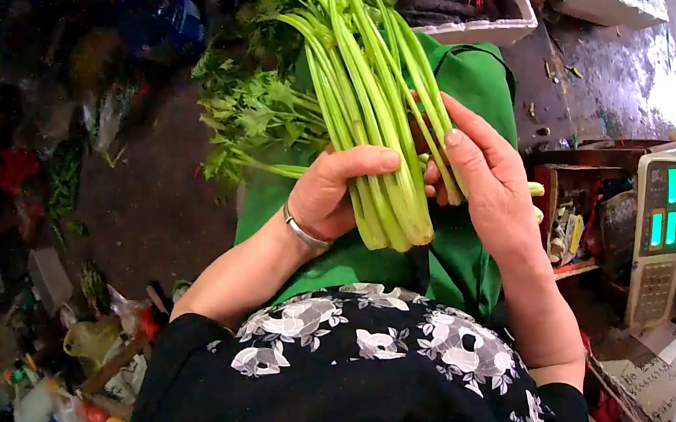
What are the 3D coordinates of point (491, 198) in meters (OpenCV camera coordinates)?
(0.109, -0.009, 0.187)

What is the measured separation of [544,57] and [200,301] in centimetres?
101.9

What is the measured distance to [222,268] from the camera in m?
0.283

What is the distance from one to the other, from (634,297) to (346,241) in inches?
20.07

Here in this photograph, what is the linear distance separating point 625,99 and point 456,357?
134.1 centimetres

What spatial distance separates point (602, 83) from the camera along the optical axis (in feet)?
2.287

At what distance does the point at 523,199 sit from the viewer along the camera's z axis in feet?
0.606

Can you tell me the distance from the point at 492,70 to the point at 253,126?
0.950ft

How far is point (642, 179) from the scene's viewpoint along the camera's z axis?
255 mm

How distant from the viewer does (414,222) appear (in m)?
0.221

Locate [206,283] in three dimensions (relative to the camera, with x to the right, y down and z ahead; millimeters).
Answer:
(-144, 77, 285)

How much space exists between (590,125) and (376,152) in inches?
43.34

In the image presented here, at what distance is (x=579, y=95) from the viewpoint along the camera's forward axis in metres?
0.736

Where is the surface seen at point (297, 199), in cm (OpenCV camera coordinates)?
(-3.5, -1.0, 25.1)

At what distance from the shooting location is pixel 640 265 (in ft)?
0.898

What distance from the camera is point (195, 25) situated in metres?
0.622

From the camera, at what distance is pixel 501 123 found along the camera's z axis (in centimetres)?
28.4

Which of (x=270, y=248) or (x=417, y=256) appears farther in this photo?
(x=417, y=256)

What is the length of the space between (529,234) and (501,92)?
204 millimetres
